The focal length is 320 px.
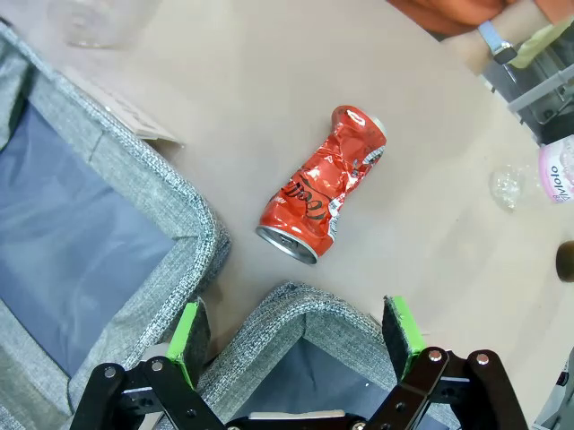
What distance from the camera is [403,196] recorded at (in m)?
0.28

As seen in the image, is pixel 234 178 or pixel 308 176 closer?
pixel 308 176

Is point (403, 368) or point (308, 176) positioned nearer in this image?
point (403, 368)

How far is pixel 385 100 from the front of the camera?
29.5 cm

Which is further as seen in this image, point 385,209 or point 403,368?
point 385,209

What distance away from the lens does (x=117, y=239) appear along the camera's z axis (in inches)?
9.32

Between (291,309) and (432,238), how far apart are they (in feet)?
0.59

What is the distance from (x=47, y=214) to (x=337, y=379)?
0.934 feet

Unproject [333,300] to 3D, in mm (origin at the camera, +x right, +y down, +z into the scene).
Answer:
(25, 43, 171)

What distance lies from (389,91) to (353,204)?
0.13 meters

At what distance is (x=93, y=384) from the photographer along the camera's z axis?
0.08 meters

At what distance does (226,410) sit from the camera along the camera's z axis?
0.733 ft

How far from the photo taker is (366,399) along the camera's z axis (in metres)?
0.24

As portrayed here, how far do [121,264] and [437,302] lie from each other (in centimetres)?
27.8

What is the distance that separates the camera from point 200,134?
26.4 centimetres

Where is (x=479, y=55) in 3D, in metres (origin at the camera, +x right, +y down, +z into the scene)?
(0.247, -0.215, 0.329)

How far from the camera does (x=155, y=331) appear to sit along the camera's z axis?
0.475ft

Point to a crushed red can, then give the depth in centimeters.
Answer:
(323, 183), 23.9 centimeters
